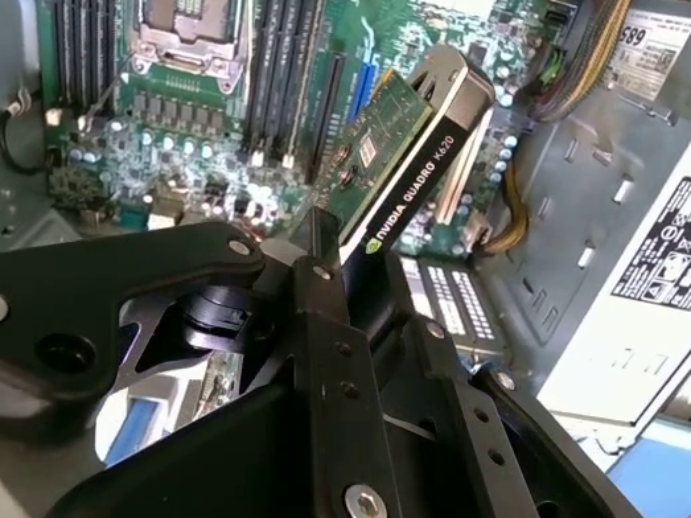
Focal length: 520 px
Which one is less deep in the scene, pixel x=464, y=374 or the gpu at x=415, y=167? Answer: pixel x=464, y=374
which of pixel x=342, y=357 and pixel x=588, y=250 does the camera see from farther away Answer: pixel x=588, y=250
Determine whether pixel x=472, y=77 is positioned at a distance of less than 20 centimeters from the camera. Answer yes or no. Answer: Yes.
Depth to pixel x=563, y=364, please. [cm] Just the number. Answer: 28.6
Which one's nearer, pixel x=550, y=354 or pixel x=434, y=402? Answer: pixel x=434, y=402
